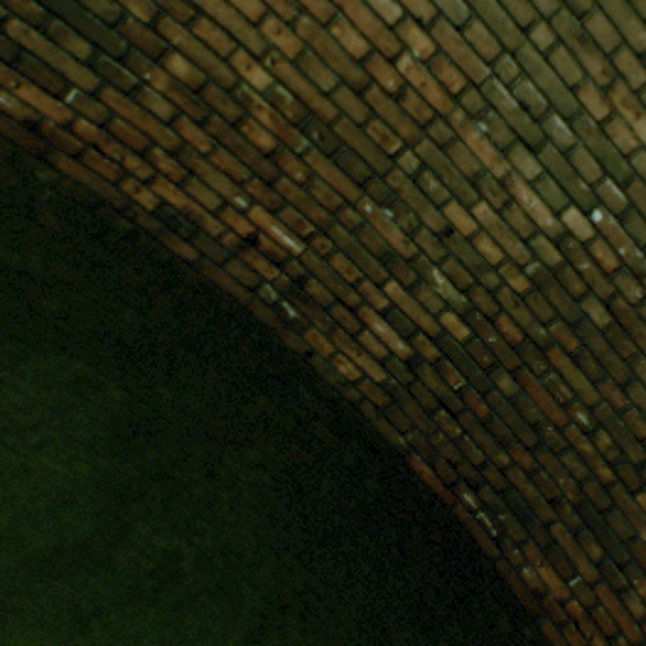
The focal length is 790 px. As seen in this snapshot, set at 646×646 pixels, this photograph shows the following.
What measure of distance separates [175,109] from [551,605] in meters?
2.86

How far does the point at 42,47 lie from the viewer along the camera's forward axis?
3219 mm

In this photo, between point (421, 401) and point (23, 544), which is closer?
point (421, 401)

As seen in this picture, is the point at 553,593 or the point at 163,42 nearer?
the point at 163,42

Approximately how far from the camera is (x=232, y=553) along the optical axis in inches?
176

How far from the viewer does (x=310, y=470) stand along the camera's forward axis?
163 inches

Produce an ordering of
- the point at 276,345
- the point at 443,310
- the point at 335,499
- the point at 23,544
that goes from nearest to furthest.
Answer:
the point at 443,310 → the point at 276,345 → the point at 335,499 → the point at 23,544

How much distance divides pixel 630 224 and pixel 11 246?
2684 millimetres

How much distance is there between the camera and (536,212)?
3324 millimetres

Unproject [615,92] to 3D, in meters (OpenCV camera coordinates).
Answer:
(1.18, -0.92, 3.05)

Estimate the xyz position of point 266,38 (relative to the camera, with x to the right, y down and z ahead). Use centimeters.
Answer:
(-18, -108, 319)

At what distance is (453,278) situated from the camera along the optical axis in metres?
3.54

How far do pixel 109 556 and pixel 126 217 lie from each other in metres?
2.11

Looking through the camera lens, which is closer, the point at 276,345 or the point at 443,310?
the point at 443,310

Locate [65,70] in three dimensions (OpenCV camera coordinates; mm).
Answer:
(-922, -936, 3273)

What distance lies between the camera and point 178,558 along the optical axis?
4613 millimetres

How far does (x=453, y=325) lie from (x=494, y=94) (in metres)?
1.05

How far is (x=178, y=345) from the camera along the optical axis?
4.00 meters

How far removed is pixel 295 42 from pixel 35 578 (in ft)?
11.4

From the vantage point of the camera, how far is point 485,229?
341cm

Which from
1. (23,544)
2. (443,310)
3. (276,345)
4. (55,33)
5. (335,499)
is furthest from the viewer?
(23,544)

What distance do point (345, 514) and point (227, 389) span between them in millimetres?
896

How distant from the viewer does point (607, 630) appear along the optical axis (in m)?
3.60
